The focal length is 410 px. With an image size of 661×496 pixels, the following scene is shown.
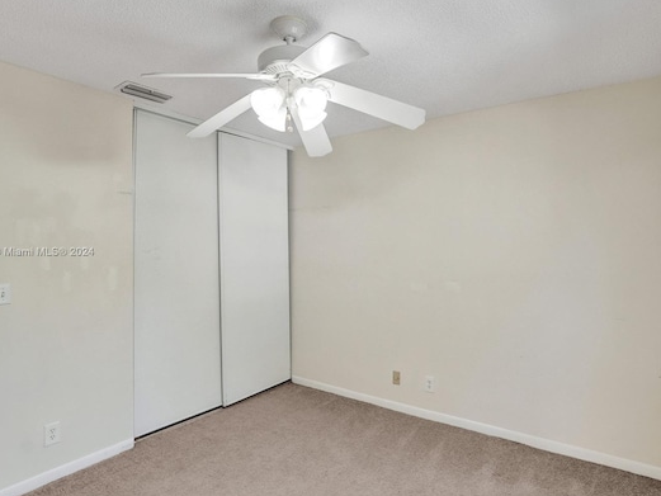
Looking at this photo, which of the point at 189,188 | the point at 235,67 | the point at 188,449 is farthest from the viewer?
the point at 189,188

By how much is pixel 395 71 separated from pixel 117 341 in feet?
7.71

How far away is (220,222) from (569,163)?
99.7 inches

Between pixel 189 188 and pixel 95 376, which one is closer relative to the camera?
pixel 95 376

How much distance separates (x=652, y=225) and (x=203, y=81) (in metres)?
2.68

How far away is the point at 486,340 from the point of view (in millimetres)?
2826

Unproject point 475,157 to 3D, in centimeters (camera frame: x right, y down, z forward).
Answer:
(102, -63, 287)

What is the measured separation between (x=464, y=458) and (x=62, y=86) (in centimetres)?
325

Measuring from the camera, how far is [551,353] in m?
2.58

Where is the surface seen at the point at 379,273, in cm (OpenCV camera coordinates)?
(41, 21, 336)

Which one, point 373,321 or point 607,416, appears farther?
point 373,321

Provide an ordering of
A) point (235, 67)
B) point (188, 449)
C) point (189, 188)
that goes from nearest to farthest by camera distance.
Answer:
point (235, 67) → point (188, 449) → point (189, 188)

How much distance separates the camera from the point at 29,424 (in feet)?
7.34

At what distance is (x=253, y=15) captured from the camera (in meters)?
1.71

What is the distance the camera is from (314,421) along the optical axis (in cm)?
305

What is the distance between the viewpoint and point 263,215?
12.1 ft

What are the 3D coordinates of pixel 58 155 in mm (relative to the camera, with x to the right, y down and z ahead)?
(-1553, -530, 2373)

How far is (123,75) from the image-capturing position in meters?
2.32

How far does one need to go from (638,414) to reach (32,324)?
3.43 metres

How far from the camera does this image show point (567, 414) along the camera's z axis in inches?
99.3

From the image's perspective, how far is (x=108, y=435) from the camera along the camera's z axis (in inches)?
101

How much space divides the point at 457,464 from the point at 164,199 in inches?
103
